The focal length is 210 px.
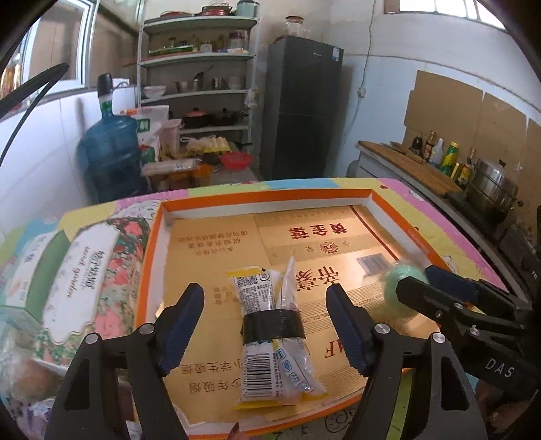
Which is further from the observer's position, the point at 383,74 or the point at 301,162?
the point at 301,162

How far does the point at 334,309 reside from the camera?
3.96 inches

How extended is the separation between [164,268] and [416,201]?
1.505 feet

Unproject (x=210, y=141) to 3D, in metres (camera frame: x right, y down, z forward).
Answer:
(-0.375, -0.597, 1.259)

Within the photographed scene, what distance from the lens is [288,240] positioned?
230 mm

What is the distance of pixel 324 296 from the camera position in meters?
0.173

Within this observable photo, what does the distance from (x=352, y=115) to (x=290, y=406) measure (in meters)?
2.135

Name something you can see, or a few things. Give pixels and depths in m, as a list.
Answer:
- tray (153, 257): 0.170 m
- taped pouches (272, 330): 0.119 m

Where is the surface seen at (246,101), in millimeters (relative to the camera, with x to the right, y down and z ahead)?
(-173, -1107, 1516)

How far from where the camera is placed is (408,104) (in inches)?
40.69

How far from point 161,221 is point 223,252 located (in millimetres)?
79

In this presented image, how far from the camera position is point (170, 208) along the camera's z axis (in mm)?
225

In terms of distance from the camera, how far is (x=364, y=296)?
0.571 feet

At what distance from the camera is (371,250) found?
0.224m

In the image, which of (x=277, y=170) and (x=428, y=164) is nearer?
(x=428, y=164)

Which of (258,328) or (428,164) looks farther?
(428,164)

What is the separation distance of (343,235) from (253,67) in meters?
1.788

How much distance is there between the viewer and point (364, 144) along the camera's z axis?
97.5 cm
